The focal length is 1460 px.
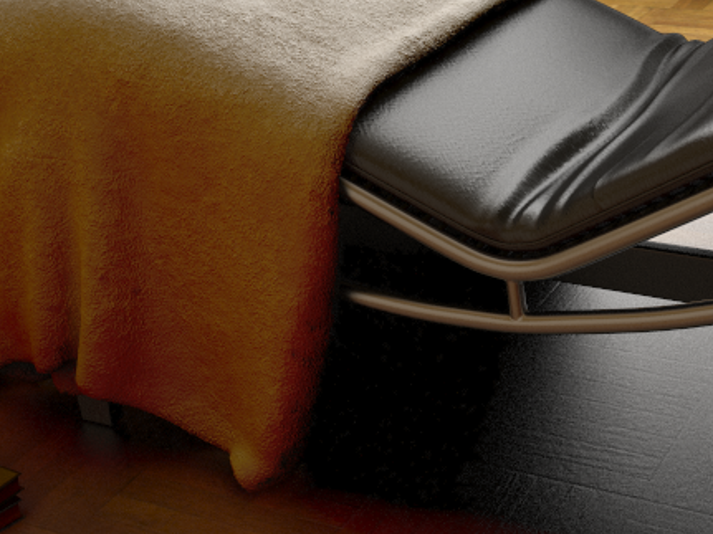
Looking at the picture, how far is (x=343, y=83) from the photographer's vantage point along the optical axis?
1467 mm

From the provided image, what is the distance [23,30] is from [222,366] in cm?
41

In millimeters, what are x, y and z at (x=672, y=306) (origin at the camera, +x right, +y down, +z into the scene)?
(287, 37, 1324)

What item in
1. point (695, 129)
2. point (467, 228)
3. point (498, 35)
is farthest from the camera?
point (498, 35)

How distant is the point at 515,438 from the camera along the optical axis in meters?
1.63

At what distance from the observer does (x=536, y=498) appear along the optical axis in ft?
5.04

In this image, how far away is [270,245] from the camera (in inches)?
58.3

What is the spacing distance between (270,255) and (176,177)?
0.44ft

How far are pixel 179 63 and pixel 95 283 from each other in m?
0.26

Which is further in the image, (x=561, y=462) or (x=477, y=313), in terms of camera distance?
(x=561, y=462)

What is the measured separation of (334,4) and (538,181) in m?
0.32

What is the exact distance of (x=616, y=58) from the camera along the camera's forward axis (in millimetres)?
1706

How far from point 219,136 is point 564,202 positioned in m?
0.36

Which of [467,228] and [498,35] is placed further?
[498,35]

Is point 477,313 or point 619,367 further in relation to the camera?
point 619,367

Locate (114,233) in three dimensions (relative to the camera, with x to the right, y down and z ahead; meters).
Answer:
(-0.25, -0.04, 1.58)

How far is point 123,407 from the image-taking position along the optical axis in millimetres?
1791

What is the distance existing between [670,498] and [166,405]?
0.55 meters

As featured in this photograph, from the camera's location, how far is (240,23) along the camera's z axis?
5.01ft

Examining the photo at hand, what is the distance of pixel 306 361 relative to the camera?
1513 mm

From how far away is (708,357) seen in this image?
173cm

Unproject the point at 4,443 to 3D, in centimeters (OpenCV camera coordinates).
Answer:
(-40, 20, 175)

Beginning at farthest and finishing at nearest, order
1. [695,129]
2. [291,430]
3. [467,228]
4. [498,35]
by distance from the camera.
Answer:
1. [498,35]
2. [291,430]
3. [467,228]
4. [695,129]
